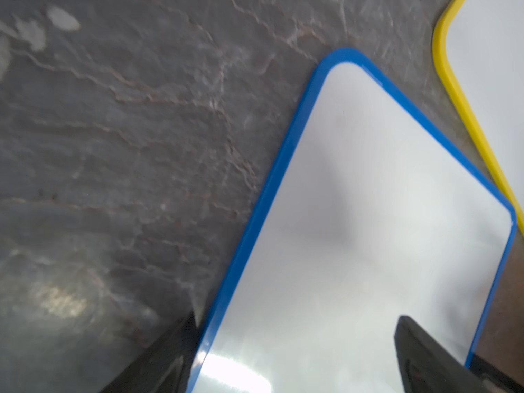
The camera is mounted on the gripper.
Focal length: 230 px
**Question:** What's the approach-axis offset to the yellow board located at 443,68 from the fingertips?
**Answer:** 9.5 cm

**Question:** How far does the yellow board located at 443,68 sit to either side of the jaws?
**Answer:** right 9.2 cm

